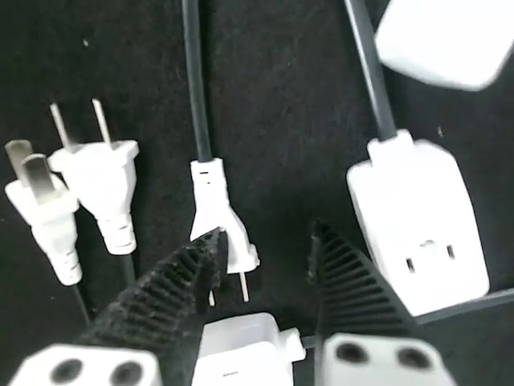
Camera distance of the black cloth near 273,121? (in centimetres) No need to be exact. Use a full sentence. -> The depth of the black cloth near 273,121 is 11 cm.
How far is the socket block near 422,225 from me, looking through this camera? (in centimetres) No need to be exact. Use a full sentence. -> From the viewpoint of this photo, the socket block near 422,225 is 10 cm away.
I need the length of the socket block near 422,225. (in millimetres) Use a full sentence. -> Measured end to end, the socket block near 422,225 is approximately 53 mm.
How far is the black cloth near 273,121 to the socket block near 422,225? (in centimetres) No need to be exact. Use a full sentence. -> The straight-line distance between the black cloth near 273,121 and the socket block near 422,225 is 5 cm.
